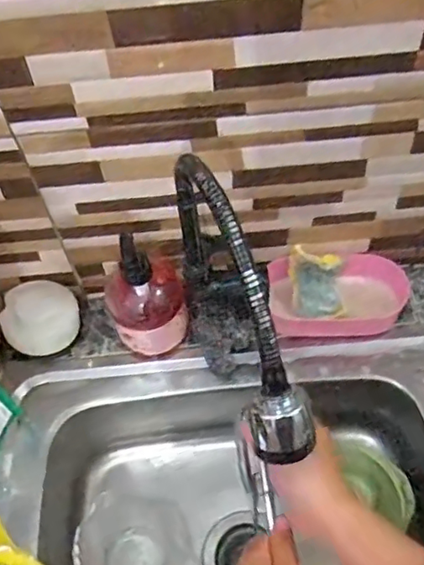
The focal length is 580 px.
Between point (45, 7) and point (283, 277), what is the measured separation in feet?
1.208

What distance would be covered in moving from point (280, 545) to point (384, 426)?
0.292 metres

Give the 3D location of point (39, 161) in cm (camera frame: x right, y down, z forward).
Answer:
(-15.7, -10.8, 54.8)

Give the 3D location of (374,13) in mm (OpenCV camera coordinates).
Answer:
(121, -197, 451)

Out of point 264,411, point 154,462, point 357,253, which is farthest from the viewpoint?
point 154,462

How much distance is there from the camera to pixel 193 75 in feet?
1.592

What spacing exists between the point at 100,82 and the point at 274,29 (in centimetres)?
14.2

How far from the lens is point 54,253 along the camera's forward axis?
0.653 m

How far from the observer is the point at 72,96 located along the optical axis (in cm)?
49.4

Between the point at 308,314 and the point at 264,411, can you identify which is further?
the point at 308,314

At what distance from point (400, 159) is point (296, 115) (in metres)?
0.121

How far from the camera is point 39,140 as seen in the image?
1.741 ft

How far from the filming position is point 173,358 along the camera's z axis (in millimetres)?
686

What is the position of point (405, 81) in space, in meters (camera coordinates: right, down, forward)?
(0.162, -0.166, 0.503)

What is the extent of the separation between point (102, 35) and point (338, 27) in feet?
0.581

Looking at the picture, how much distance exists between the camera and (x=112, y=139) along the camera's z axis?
1.746 ft

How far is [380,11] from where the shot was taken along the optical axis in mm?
451

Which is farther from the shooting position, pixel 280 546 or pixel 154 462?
pixel 154 462

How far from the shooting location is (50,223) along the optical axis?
2.029 ft

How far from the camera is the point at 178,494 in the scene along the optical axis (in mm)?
708

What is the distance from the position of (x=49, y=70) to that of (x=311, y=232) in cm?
31.2

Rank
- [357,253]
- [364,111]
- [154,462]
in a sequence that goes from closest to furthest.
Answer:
[364,111] → [357,253] → [154,462]

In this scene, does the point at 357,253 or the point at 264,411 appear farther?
the point at 357,253
